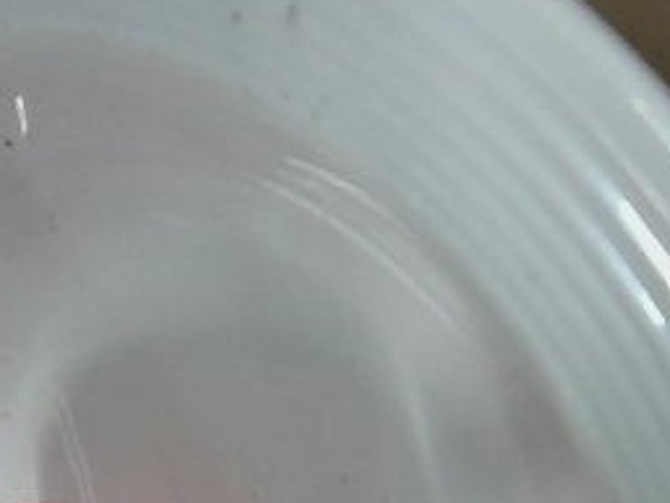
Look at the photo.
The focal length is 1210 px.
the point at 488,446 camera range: 14.6 centimetres
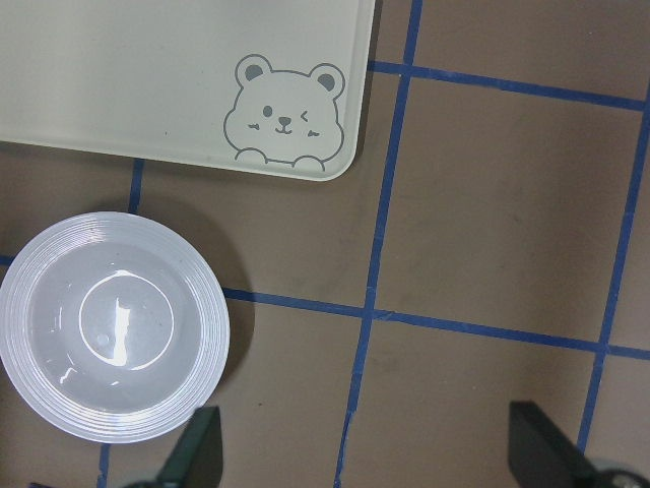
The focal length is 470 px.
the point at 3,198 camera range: 46.1 centimetres
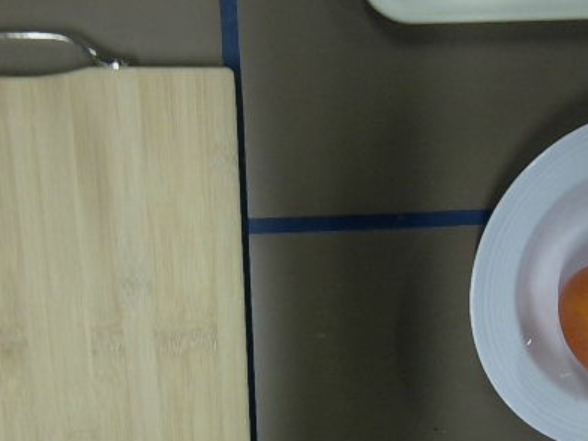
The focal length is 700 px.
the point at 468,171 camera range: 43.1 centimetres
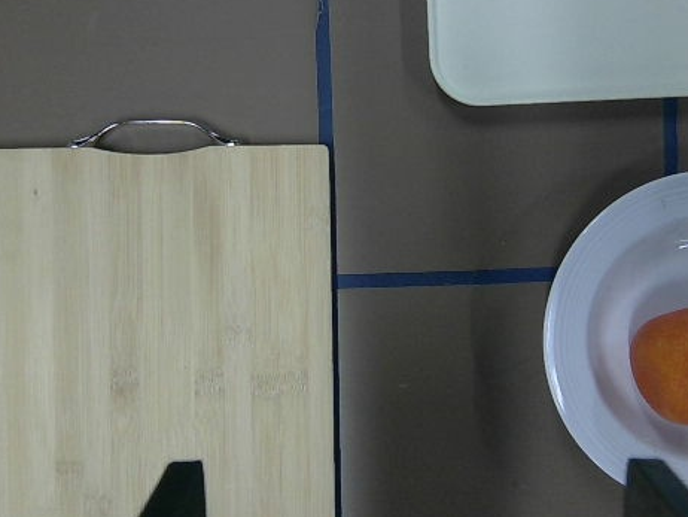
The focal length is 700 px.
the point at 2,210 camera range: 47.4 centimetres
